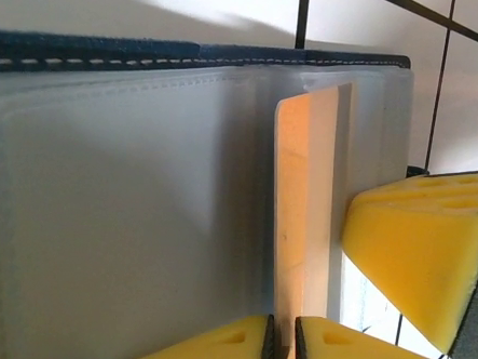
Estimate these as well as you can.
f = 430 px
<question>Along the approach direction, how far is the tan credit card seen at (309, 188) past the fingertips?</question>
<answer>0.024 m.</answer>
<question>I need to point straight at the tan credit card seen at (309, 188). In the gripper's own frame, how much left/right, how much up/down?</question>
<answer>Right by 0.006 m and up by 0.024 m.</answer>
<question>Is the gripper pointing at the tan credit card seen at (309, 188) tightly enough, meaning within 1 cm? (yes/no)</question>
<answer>No.</answer>
